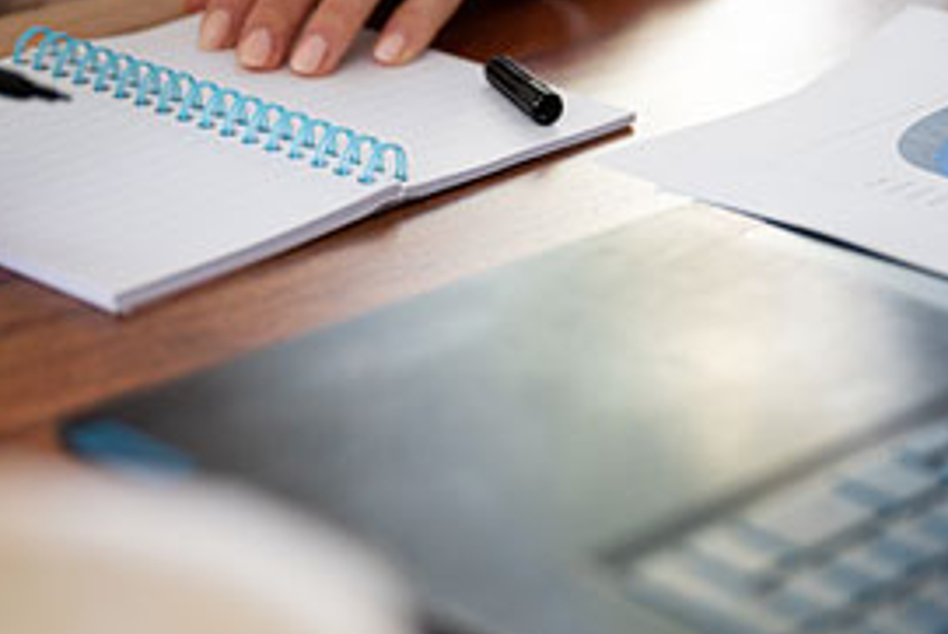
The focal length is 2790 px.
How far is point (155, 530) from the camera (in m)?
0.514
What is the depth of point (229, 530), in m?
0.513
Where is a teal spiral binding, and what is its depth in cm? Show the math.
Location: (211, 106)
Endpoints: (15, 43), (407, 169)
Apparent size = sqrt((407 - 15)^2 + (169 - 43)^2) = 412 px
Physical size ≈ 13.5 cm
Depth = focal length * physical size / apparent size = 2790 * 13.5 / 412 = 91.4 cm
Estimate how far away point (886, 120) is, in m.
0.915
